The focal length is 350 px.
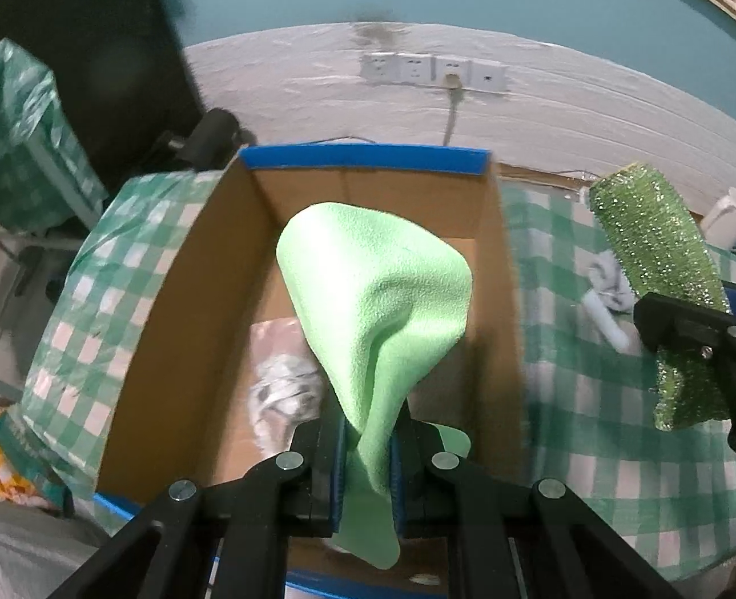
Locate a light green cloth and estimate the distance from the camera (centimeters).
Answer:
(381, 294), 10.2 centimeters

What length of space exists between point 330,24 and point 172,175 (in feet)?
1.726

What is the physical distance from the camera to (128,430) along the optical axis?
17.3cm

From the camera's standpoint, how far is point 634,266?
0.112 metres

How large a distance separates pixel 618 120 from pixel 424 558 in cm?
97.3

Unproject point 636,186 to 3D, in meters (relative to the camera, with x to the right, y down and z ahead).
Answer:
(0.103, -0.043, 0.100)

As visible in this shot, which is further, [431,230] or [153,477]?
[431,230]

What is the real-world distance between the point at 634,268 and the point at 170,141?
97.7 centimetres

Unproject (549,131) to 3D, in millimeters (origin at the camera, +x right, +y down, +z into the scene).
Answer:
(465, -431, 738)

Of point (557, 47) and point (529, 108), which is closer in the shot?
point (557, 47)

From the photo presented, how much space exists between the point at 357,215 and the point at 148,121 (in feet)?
2.895

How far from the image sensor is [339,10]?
1.901ft

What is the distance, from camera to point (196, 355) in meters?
0.253

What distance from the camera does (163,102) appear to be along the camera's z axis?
69.1 cm

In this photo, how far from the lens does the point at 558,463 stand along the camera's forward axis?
220 millimetres

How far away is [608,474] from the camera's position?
21.5cm

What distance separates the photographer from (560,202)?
33.8 centimetres

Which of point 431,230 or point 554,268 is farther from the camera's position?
point 431,230
